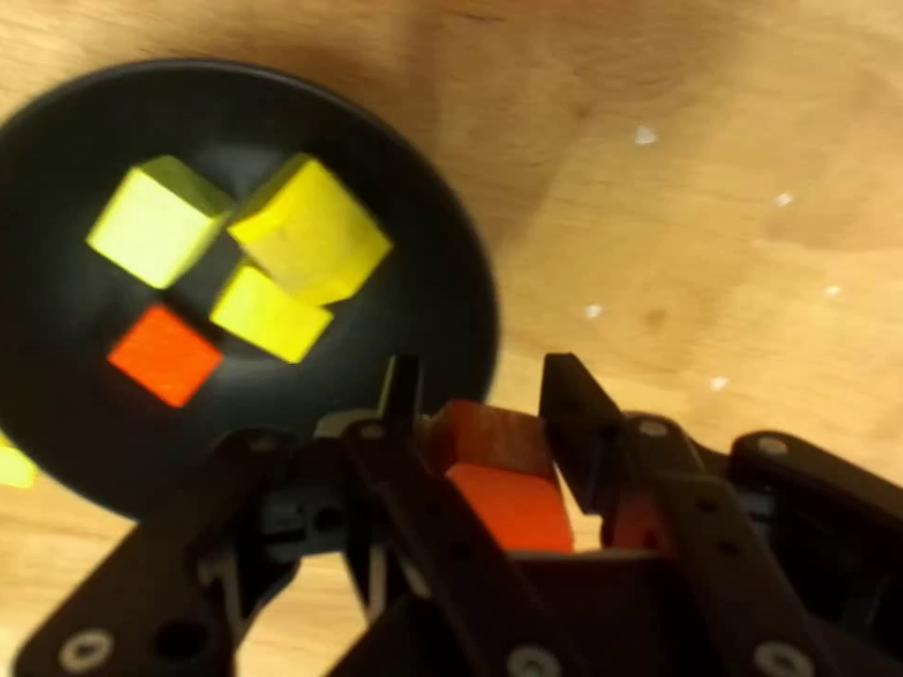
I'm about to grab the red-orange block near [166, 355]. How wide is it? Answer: 3 cm
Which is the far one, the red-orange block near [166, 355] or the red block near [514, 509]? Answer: the red-orange block
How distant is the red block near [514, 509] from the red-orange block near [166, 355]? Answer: 17 cm
